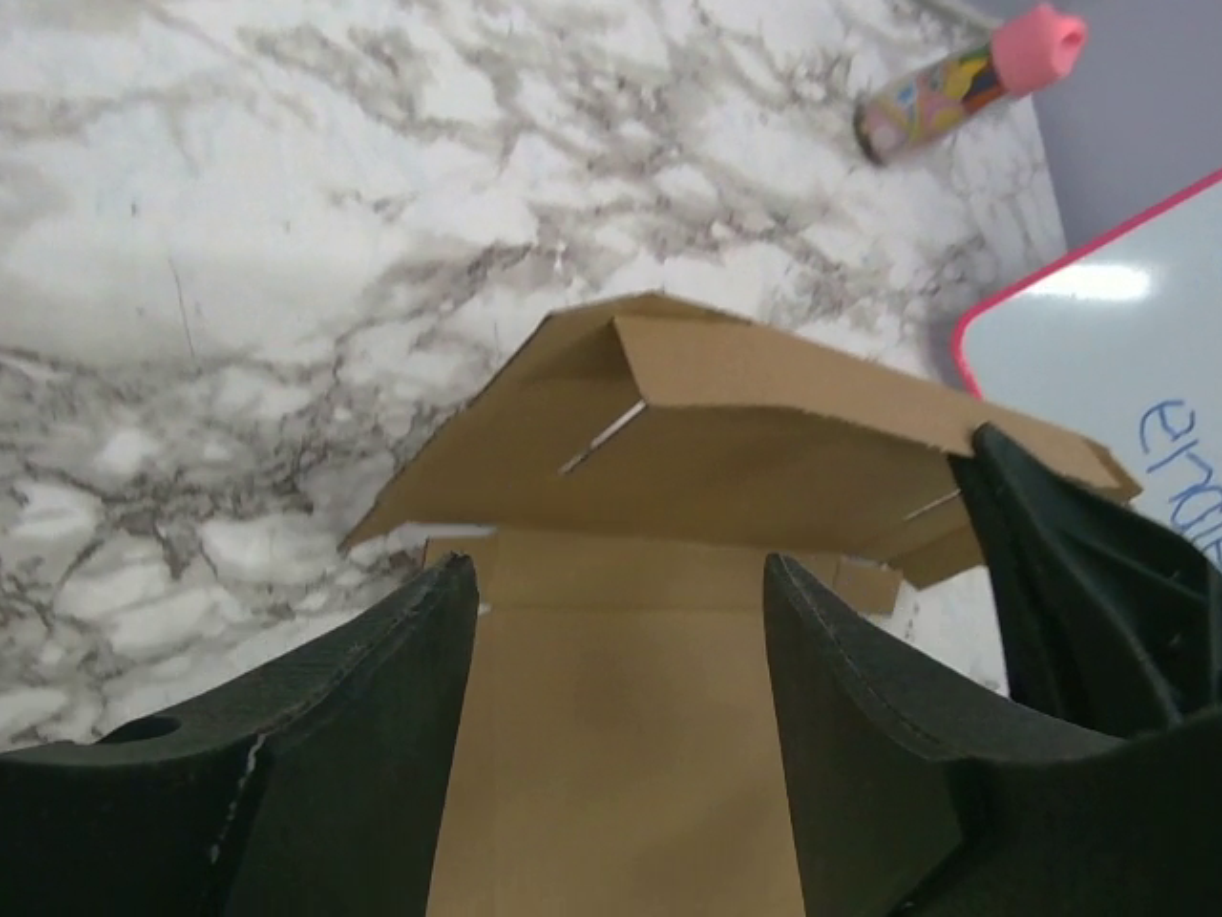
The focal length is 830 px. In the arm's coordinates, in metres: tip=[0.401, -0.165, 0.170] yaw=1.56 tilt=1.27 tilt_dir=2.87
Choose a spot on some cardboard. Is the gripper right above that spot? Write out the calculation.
Cardboard: at (680, 444)
Going straight down, the gripper lands at: (317, 638)
Gap right in the picture ≈ 0.075 m
Gap up in the picture ≈ 0.058 m
Picture right, in the arm's axes = (cos(yaw), sin(yaw)) = (cos(1.56), sin(1.56)) = (0.011, 1.000)
Picture up, in the arm's axes = (-sin(yaw), cos(yaw)) = (-1.000, 0.011)
Move = gap right * picture right + gap up * picture up = 0.075 * (0.011, 1.000) + 0.058 * (-1.000, 0.011) = (-0.057, 0.076) m
Goal = tip + move = (0.401, -0.165) + (-0.057, 0.076) = (0.344, -0.089) m
Distance to move = sqrt((-0.057)^2 + 0.076^2) = 0.095 m
Lined up (within 0.02 m)? 0.095 >= 0.02, so no
